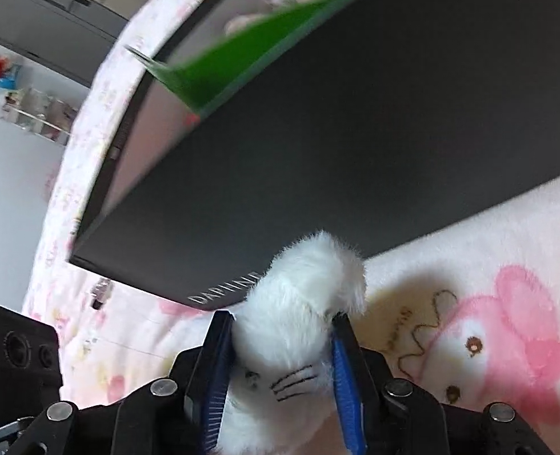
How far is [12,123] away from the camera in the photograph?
201.5 cm

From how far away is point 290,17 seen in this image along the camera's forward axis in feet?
0.33

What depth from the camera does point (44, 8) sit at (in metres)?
1.83

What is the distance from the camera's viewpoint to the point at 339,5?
72 mm

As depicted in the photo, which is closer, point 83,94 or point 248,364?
point 248,364

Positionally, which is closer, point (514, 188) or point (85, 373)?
point (514, 188)

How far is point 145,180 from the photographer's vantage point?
12.9 centimetres

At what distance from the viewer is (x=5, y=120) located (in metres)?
1.97

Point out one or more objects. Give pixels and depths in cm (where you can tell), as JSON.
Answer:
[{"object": "plush", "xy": [294, 342], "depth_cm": 10.3}, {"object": "grey cabinet", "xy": [37, 10], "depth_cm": 182.4}, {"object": "box", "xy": [397, 135], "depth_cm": 10.6}, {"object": "pink cartoon-print blanket", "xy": [540, 296], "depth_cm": 10.3}, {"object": "green card", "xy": [248, 61]}]

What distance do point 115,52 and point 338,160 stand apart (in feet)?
4.34

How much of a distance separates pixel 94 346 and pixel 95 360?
0.03 metres

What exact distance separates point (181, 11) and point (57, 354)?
78.7 centimetres

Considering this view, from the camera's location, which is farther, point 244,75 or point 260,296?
point 260,296

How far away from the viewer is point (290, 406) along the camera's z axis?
0.340ft

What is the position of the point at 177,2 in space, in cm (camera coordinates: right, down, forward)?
(-26.0, -57.3, 74.0)

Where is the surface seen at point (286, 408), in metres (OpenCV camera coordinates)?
(0.002, 0.059, 0.103)

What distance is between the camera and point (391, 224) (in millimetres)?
146

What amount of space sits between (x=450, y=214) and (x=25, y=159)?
9.037 feet
